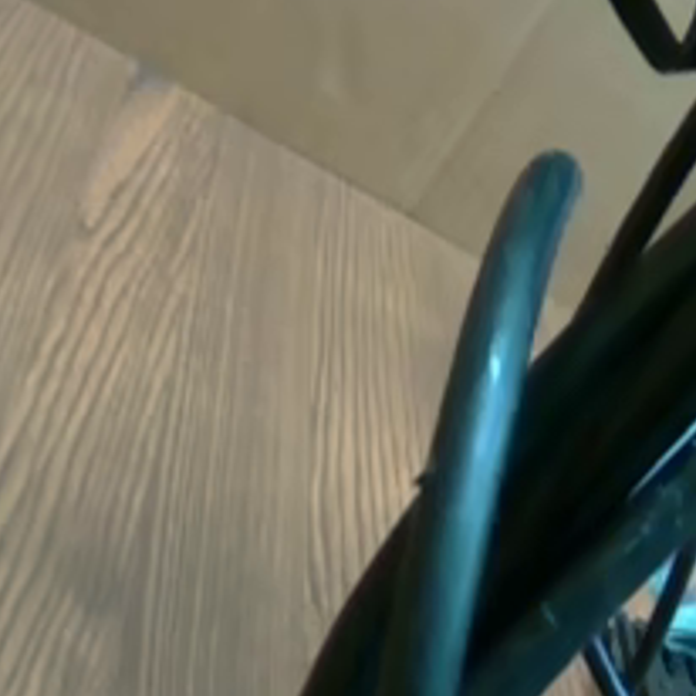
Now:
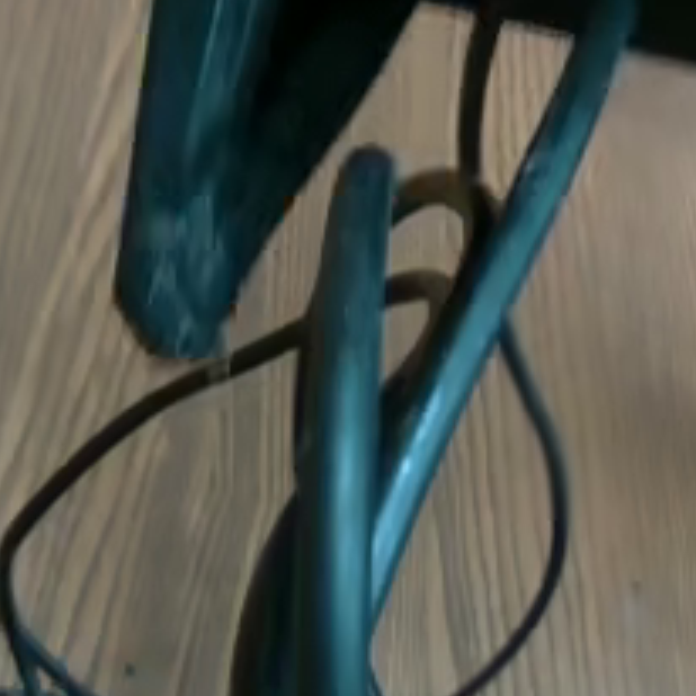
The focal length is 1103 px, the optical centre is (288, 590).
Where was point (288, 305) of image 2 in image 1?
[164, 661]
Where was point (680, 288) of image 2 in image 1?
hidden
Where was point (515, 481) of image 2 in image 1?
out of view
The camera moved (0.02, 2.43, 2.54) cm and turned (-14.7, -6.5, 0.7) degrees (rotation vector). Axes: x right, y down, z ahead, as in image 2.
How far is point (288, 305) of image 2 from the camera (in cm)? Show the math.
In image 1: (164, 661)
Lens distortion: small
Without the rotation = (164, 661) rotated by (14.7, 6.5, -0.7) degrees = (288, 376)
Shift in y = 376 - 305 = 71 px
Pixels from centre = 376 - 590 = -214 px
Depth = (focal length · move down - pixels from centre · move ahead) / shift = (1103 · 2.43 - (-214) · 2.54) / 71 = (2680.29 - (-543.56)) / 71 = 3223.85 / 71 = 45.4 cm
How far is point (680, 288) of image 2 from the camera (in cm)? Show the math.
In image 1: hidden, so can't triangulate
Depth by eye ≈ 56.7 cm
